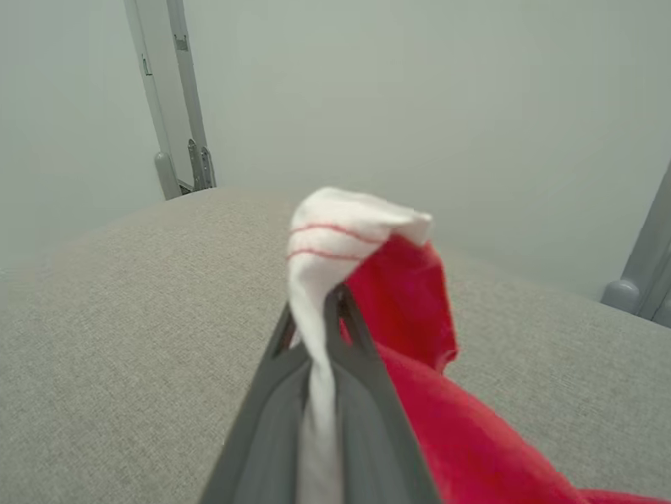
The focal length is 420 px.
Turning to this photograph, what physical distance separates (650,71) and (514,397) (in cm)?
43.8

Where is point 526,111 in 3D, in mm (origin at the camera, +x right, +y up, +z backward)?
(256, 188, -579)

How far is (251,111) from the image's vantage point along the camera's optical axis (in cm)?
93.0

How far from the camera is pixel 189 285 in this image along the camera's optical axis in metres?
0.357

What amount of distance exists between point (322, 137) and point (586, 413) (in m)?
0.684

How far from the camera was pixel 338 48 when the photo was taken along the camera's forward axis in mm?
723

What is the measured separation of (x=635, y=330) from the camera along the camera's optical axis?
31.9 cm

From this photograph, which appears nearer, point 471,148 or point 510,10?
point 510,10

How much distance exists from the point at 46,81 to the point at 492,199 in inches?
34.12

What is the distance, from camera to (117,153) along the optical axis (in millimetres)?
955

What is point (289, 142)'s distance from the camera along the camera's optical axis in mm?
897

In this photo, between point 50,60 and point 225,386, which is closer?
point 225,386

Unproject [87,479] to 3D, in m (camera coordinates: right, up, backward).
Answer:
(-0.135, -0.124, -0.214)

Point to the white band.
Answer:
(349, 235)

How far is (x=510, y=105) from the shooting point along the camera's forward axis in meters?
0.588

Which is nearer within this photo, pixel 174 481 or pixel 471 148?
pixel 174 481

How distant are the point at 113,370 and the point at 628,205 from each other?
0.606 m

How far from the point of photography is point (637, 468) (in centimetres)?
21.8
